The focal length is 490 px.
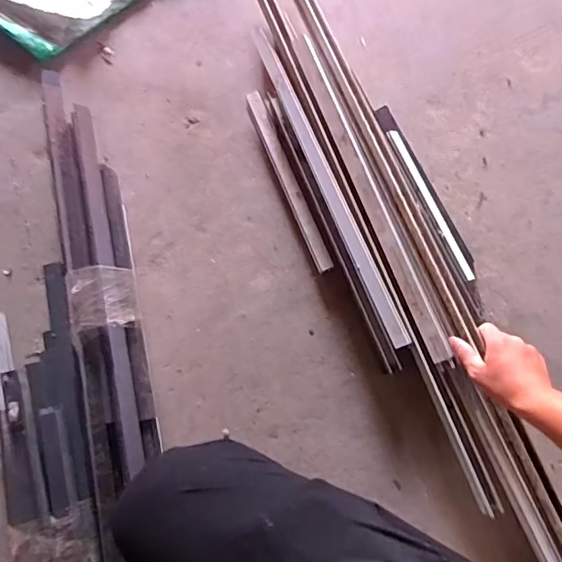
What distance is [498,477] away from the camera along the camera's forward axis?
0.737 m

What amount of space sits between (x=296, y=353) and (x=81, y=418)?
326 millimetres

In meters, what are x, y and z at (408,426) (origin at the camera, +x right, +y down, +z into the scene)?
(0.197, 0.227, 0.763)

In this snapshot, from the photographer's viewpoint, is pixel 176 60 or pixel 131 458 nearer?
pixel 131 458

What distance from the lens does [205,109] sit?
2.812 feet

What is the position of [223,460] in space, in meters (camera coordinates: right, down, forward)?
(-0.058, 0.181, 0.496)

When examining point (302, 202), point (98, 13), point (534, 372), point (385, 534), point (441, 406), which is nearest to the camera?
point (385, 534)

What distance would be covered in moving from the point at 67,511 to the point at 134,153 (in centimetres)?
55.8

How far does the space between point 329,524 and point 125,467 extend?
0.351 meters

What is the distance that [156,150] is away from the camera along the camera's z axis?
33.08 inches

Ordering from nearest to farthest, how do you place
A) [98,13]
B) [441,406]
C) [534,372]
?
1. [534,372]
2. [441,406]
3. [98,13]

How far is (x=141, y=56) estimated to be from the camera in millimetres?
875

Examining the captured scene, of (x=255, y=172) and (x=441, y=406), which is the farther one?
(x=255, y=172)

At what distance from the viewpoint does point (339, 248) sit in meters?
0.756

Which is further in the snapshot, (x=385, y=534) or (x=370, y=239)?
(x=370, y=239)

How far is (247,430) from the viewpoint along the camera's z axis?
761 mm

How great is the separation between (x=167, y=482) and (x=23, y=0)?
889mm

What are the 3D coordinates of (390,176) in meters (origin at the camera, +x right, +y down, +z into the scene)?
(0.166, -0.158, 0.746)

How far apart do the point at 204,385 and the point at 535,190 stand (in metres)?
0.637

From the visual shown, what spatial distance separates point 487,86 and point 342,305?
1.532 feet

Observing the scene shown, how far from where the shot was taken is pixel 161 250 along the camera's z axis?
80.7cm

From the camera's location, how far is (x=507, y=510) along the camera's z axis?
2.434 feet

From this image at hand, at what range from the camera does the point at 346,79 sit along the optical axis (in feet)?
2.575
